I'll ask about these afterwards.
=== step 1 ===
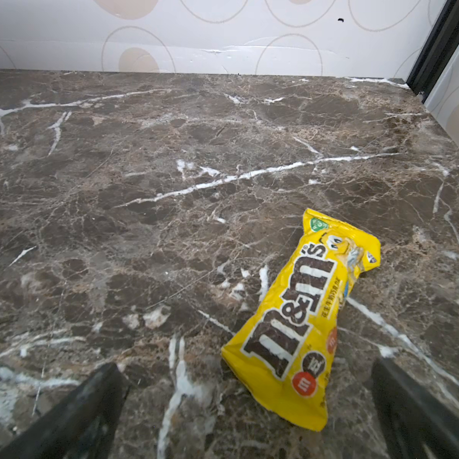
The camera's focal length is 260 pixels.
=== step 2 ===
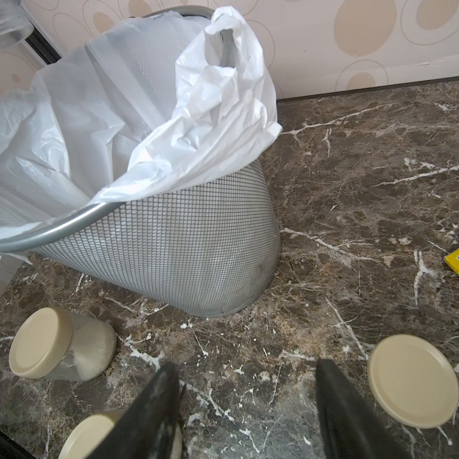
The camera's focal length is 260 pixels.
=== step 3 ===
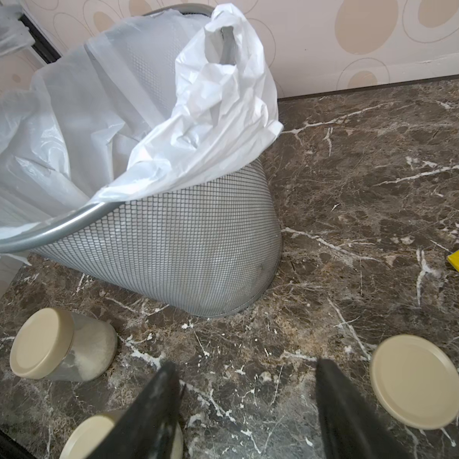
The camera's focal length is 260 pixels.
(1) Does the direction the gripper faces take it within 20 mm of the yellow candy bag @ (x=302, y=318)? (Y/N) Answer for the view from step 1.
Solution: N
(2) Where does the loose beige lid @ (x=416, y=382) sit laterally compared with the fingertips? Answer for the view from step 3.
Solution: Right by 175 mm
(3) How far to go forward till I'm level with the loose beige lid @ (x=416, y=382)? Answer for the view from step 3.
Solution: Roughly 112 mm
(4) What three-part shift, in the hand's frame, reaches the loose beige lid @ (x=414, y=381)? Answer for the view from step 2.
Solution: Right by 174 mm, down by 167 mm and forward by 114 mm
